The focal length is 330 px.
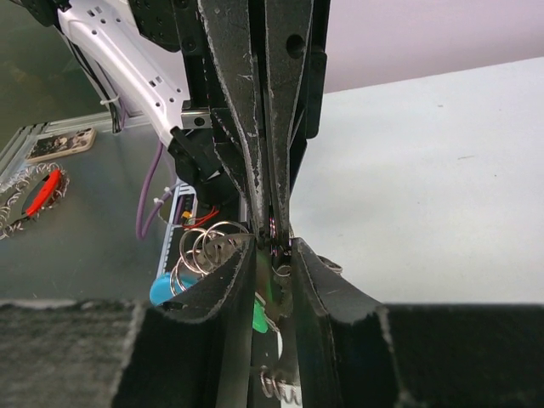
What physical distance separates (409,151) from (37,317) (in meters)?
0.572

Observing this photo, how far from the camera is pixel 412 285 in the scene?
400 mm

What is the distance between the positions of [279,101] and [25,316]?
12.1 cm

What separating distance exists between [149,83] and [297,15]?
0.334 m

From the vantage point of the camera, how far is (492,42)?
2.184 ft

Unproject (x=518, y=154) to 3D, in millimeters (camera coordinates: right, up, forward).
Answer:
(369, 78, 499)

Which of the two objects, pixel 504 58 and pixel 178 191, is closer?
pixel 178 191

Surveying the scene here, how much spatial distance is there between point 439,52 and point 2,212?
0.903 meters

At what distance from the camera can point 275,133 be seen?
138mm

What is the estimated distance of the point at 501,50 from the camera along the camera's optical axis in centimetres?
67.9

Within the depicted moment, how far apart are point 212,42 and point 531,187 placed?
50.1cm

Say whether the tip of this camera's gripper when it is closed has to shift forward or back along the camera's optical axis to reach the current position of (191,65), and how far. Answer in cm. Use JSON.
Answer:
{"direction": "forward", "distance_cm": 2.6}

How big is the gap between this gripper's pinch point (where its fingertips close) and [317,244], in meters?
0.318

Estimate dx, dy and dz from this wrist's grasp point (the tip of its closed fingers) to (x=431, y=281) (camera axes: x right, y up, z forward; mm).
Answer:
(189, -75, 249)

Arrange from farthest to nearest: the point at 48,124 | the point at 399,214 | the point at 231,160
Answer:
the point at 48,124 → the point at 399,214 → the point at 231,160

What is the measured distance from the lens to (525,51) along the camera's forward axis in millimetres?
681

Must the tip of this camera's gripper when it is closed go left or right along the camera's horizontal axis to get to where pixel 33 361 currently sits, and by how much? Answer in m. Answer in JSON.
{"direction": "left", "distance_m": 0.022}

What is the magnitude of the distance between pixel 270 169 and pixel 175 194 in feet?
1.521

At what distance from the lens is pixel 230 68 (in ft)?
0.447

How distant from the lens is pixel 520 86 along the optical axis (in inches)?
23.54

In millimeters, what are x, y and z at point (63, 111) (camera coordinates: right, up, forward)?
(-695, 308, 1076)

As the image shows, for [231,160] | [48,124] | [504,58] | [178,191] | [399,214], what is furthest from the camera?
[48,124]

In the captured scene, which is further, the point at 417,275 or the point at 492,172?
the point at 492,172

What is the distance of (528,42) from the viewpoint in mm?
668

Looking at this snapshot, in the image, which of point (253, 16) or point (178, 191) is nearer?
point (253, 16)

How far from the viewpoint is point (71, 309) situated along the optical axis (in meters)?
0.035

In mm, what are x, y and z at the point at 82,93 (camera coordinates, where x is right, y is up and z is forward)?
(-613, 354, 1041)
